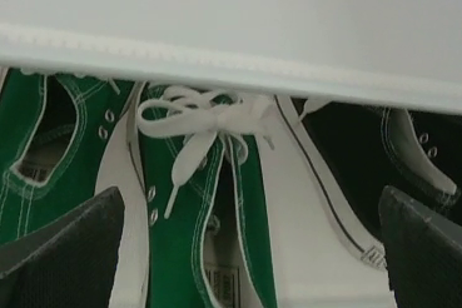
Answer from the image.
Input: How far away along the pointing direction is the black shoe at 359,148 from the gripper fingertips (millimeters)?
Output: 133
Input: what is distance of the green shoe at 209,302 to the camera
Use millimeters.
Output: 209
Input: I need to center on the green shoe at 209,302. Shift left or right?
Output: left
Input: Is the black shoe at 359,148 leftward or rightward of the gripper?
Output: right
